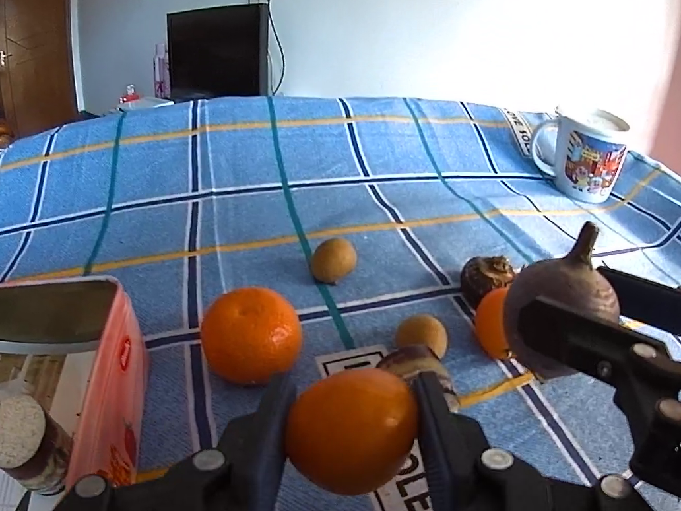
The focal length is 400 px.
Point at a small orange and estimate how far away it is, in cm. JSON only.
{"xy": [249, 331], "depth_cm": 16.5}
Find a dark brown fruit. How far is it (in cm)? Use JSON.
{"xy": [483, 274], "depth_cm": 23.1}
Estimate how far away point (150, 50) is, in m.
2.072
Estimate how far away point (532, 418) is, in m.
0.172
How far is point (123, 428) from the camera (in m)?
0.131
